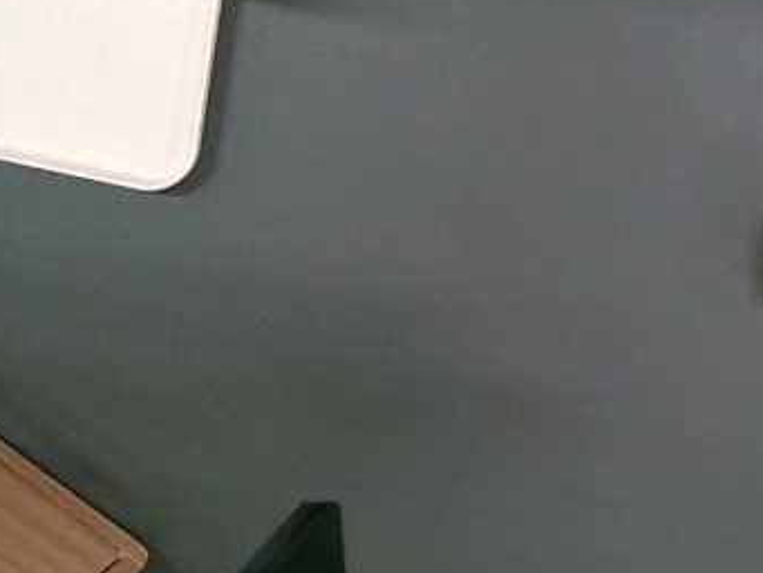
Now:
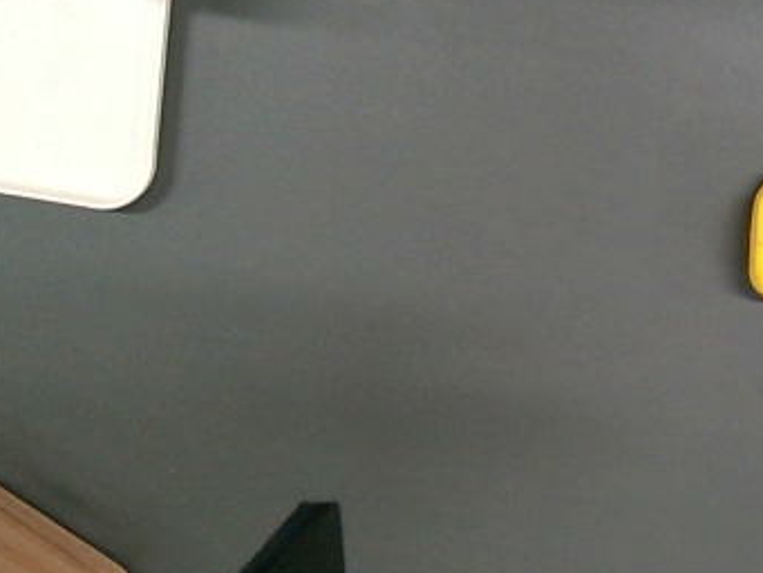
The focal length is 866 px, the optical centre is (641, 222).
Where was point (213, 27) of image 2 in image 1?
[264, 16]
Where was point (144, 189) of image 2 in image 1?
[186, 172]
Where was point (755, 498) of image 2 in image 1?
out of view
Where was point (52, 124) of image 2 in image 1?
[99, 103]
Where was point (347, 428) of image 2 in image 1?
[375, 419]
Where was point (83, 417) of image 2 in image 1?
[113, 395]
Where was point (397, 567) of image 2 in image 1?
[416, 559]
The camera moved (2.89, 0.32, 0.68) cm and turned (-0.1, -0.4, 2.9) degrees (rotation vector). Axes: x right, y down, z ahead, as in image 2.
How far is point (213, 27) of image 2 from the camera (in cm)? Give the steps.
In image 1: (264, 16)
Lens distortion: small
Without the rotation = (264, 16) rotated by (0.1, 0.4, -2.9) degrees = (261, 34)
Shift in x = 261 - 213 = 48 px
Pixels from centre = 261 - 641 = -380 px
Depth = (focal length * move right - pixels from centre * move ahead) / shift = (866 * 2.89 - (-380) * 0.68) / 48 = (2502.74 - (-258.4)) / 48 = 2761.14 / 48 = 57.5 cm
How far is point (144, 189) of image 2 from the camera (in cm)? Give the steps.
In image 1: (186, 172)
Lens distortion: small
Without the rotation = (186, 172) rotated by (0.1, 0.4, -2.9) degrees = (192, 194)
Shift in x = 192 - 144 = 48 px
Pixels from centre = 192 - 641 = -449 px
Depth = (focal length * move right - pixels from centre * move ahead) / shift = (866 * 2.89 - (-449) * 0.68) / 48 = (2502.74 - (-305.32)) / 48 = 2808.06 / 48 = 58.5 cm
